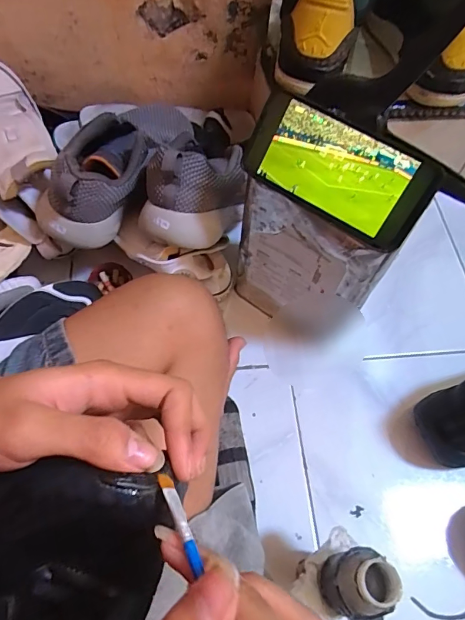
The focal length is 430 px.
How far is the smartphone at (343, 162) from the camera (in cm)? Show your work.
Edge pixels: (251, 135), (421, 213)
Real size across the line of sight ≈ 17.1 cm
Size in the image = √((421 - 251)² + (213 - 135)²) = 187 px
Depth = focal length · real size / size in the image = 430 · 17.1 / 187 = 39.3 cm
